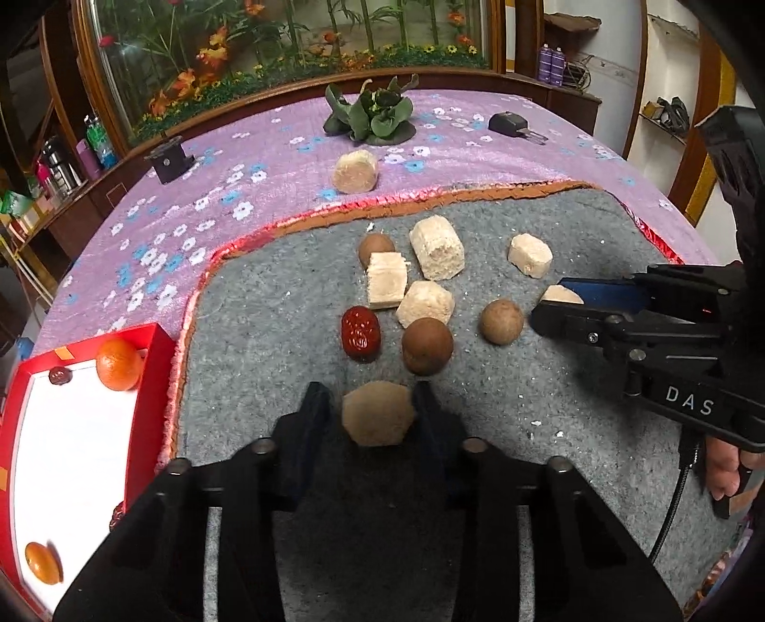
To get to the spot where the red tray located at (158, 383) is, the brownish cut chunk located at (377, 419) should go, by the camera's axes, 12 centimeters to the left, 0 centimeters up and 2 centimeters forward.
The red tray located at (158, 383) sits, compared with the leafy green vegetable, to the left in the photo.
To reach the red tray located at (158, 383), the red date would have to move horizontally in the image, toward the left.
